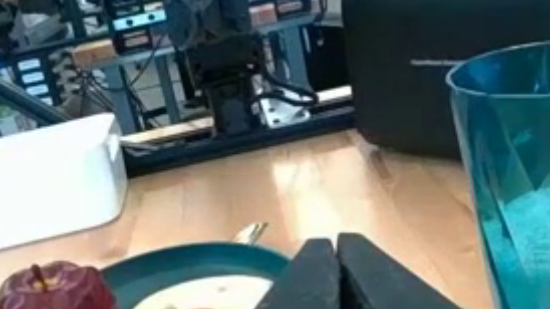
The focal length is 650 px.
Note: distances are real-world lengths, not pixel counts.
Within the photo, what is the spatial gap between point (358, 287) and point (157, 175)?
0.714 metres

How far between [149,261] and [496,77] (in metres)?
0.302

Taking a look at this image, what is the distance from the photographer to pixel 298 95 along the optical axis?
2.773ft

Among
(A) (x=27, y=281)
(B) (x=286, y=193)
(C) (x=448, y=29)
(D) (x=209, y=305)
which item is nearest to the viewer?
(A) (x=27, y=281)

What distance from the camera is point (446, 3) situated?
1.843 feet

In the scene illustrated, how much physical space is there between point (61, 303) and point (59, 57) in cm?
208.3

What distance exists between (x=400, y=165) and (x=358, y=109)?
7.5 centimetres

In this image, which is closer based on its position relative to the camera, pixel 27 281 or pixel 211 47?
pixel 27 281

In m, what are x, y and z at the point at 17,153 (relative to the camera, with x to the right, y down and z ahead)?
(-0.277, -0.001, 0.689)

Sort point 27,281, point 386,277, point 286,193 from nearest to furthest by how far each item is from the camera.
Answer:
point 386,277
point 27,281
point 286,193

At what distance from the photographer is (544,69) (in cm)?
33.7

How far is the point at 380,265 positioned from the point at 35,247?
616mm

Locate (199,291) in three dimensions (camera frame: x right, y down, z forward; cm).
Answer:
(-5.1, 9.3, 43.9)

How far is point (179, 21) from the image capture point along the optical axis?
0.616m

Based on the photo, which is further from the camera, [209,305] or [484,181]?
[209,305]

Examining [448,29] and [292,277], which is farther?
[448,29]

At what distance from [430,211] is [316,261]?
47.0 cm

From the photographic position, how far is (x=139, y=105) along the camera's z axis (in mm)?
2200

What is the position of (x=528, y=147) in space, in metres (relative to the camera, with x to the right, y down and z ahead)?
(0.108, -0.003, 0.280)

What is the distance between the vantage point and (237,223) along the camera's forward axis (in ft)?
1.977

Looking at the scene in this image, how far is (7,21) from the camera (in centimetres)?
211.0

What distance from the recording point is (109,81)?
7.252 ft

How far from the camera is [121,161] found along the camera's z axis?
0.731 meters
